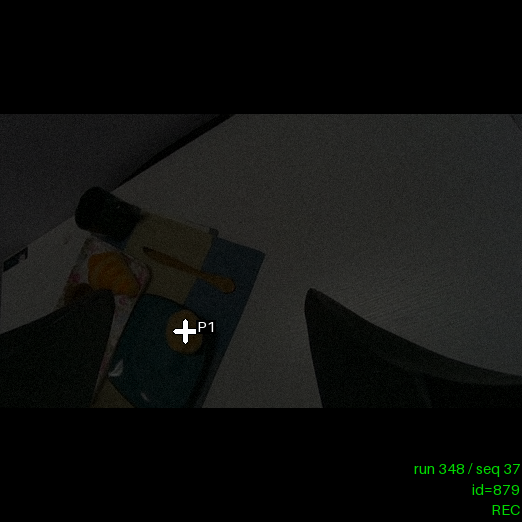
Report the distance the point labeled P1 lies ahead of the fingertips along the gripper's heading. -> 0.183 m.
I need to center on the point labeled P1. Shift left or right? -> Left.
